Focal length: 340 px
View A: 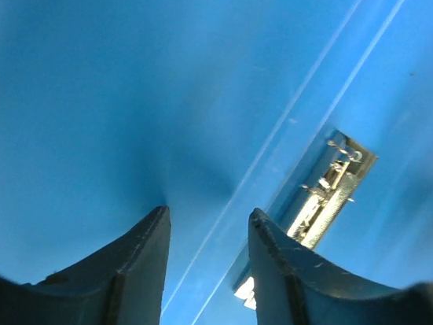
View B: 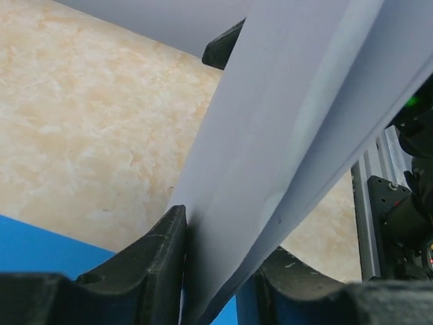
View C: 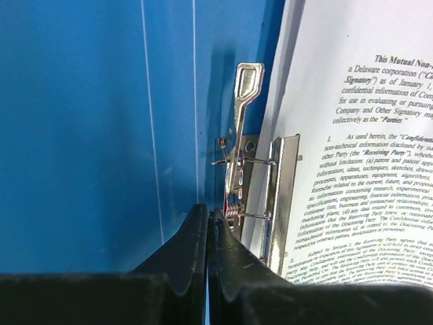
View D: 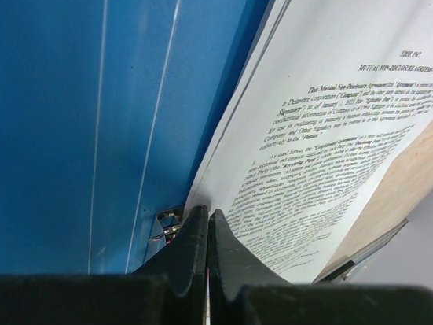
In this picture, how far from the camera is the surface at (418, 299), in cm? around 3.2 cm
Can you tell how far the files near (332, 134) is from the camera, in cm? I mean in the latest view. around 17.2 cm
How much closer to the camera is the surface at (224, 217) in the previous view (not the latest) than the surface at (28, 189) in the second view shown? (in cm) 21.4 cm
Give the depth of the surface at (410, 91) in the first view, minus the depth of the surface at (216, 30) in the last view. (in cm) 8.8 cm
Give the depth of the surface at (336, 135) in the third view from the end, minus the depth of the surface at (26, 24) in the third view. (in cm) -2.3 cm
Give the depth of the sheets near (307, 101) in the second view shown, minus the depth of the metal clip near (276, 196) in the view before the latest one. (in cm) -6.6 cm
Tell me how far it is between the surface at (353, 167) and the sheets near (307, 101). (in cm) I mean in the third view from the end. around 52.7 cm
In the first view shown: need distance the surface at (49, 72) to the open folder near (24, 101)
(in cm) around 1.3 cm
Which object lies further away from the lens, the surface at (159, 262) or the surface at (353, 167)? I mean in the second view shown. the surface at (353, 167)
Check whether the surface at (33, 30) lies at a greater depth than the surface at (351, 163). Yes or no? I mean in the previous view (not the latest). no
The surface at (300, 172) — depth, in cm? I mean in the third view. around 14.7 cm
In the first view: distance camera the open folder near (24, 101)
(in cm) around 11.2 cm
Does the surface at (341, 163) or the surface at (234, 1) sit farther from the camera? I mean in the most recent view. the surface at (341, 163)
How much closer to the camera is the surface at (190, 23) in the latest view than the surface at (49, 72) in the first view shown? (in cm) 2.8 cm
